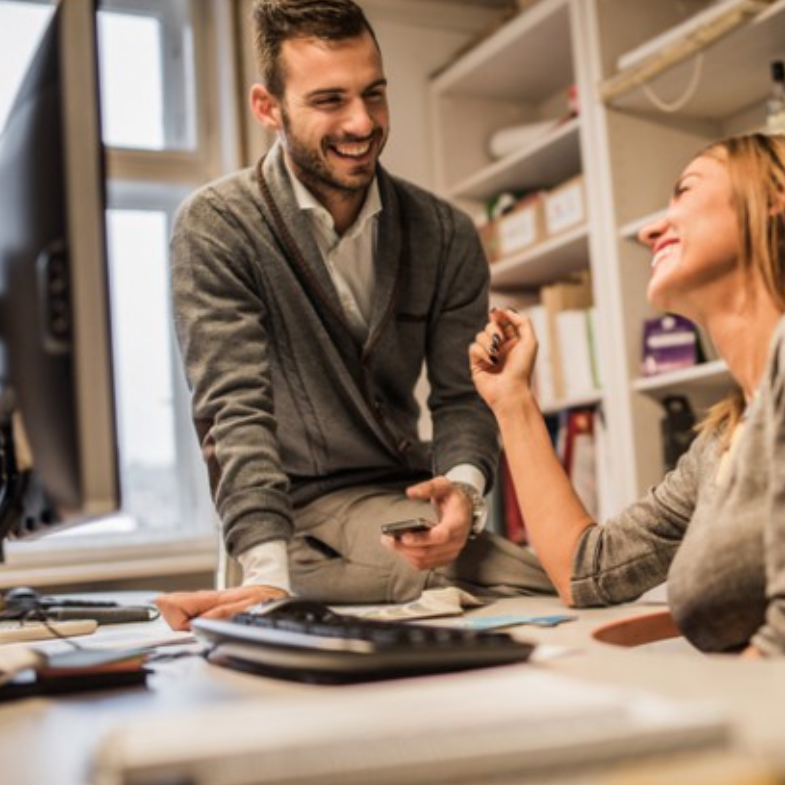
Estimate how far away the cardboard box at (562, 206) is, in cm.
328.3
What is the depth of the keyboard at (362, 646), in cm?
78.3
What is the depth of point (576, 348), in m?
3.260
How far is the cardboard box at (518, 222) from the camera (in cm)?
350.2
